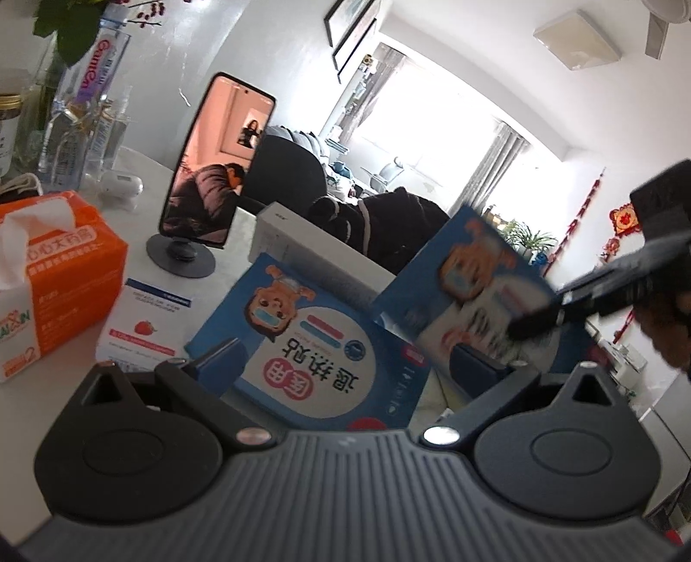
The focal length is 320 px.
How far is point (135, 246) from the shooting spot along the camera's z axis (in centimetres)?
29.4

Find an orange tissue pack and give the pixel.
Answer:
(56, 277)

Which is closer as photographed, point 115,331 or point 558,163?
point 115,331

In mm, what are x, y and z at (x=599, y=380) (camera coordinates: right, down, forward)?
(76, 34, 70)

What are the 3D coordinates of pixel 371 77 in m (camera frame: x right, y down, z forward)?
(0.345, -2.774, 4.101)

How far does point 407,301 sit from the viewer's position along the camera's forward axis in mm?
211

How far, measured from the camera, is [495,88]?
10.755ft

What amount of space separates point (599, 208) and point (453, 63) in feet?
7.93

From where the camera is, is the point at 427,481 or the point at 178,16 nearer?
the point at 427,481

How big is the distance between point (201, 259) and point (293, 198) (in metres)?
0.85

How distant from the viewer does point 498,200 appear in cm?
472.8

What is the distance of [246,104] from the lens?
274mm

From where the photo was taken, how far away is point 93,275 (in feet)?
0.54

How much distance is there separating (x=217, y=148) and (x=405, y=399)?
0.905 ft

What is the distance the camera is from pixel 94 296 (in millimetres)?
171

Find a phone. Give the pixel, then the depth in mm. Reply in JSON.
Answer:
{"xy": [216, 160], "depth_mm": 277}

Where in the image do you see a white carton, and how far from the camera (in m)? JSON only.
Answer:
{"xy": [281, 238], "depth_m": 0.283}

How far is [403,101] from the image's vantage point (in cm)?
430.7

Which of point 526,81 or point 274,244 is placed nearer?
point 274,244

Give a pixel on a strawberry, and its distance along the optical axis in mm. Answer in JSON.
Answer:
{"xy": [144, 328], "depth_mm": 186}

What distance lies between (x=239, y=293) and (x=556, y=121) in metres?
4.35
